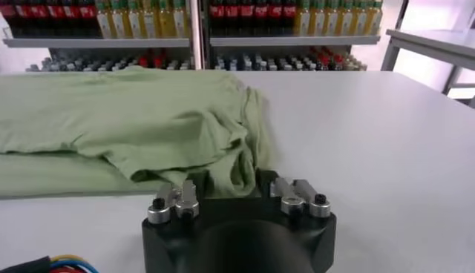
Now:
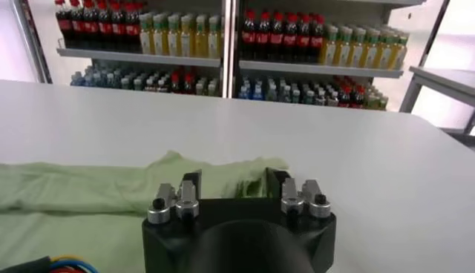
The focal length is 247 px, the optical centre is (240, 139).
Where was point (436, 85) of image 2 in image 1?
[414, 46]
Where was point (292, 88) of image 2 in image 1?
[268, 64]
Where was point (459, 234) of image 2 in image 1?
[457, 190]
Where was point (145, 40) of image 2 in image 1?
[104, 23]
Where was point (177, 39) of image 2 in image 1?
[140, 19]
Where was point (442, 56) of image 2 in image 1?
[418, 16]
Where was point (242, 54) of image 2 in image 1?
[212, 31]
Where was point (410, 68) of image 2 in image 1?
[387, 31]
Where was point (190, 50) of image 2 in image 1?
[155, 30]
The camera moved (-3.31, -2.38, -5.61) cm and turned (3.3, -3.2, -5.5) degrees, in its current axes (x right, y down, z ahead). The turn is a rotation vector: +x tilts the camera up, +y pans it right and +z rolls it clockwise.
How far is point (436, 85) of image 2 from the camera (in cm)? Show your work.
In image 1: (414, 46)
Lens distortion: small
With the camera's turn undone = (414, 46) rotated by (-3.3, 3.2, 5.5) degrees = (440, 76)
Parallax in y = 76 − 85 = -9 px, too small to triangulate
Depth by eye ≈ 101.3 cm
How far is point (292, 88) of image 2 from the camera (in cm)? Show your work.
In image 1: (268, 64)
Lens distortion: small
With the camera's turn undone = (268, 64) rotated by (-3.3, 3.2, 5.5) degrees = (288, 82)
Parallax in y = 82 − 88 = -6 px, too small to triangulate
Depth by eye ≈ 143.0 cm
